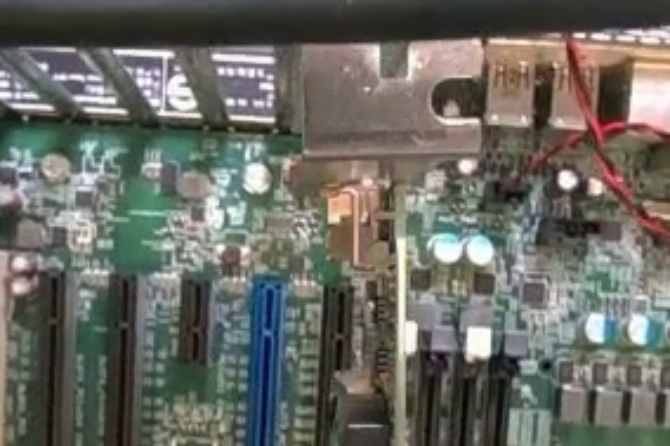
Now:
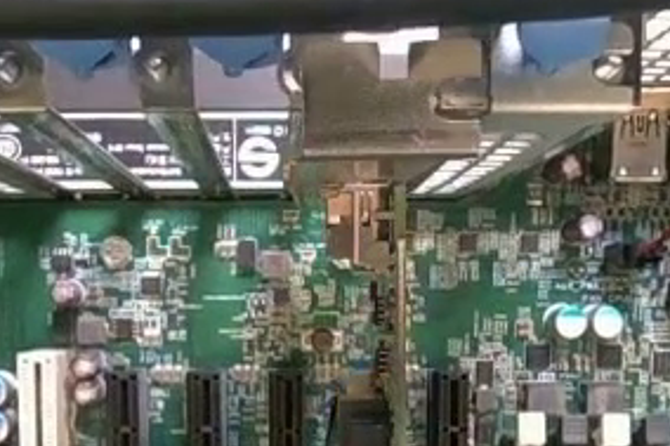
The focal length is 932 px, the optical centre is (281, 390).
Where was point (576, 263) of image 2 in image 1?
[458, 199]
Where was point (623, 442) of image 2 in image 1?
[485, 354]
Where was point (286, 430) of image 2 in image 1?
[193, 329]
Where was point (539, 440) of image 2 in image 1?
[412, 350]
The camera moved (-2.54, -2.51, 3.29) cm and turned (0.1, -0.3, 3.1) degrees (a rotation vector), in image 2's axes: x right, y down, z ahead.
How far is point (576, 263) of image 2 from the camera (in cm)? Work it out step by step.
Same point in image 1: (458, 199)
Lens distortion: small
With the camera's turn undone = (458, 199) rotated by (-0.1, 0.3, -3.1) degrees = (452, 191)
Shift in x = 452 - 576 = -124 px
Pixels from centre = 452 - 281 = 171 px
Depth = (focal length × move right - pixels from centre × move ahead) / shift = (932 × (-2.54) - 171 × 3.29) / (-124) = (-2367.28 - 562.59) / (-124) = -2929.87 / (-124) = 23.6 cm
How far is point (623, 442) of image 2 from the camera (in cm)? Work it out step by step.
Same point in image 1: (485, 354)
Lens distortion: small
With the camera's turn undone = (485, 354) rotated by (-0.1, 0.3, -3.1) degrees = (488, 344)
Shift in x = 488 - 623 = -135 px
Pixels from centre = 488 - 281 = 207 px
Depth = (focal length × move right - pixels from centre × move ahead) / shift = (932 × (-2.54) - 207 × 3.29) / (-135) = (-2367.28 - 681.03) / (-135) = -3048.31 / (-135) = 22.6 cm
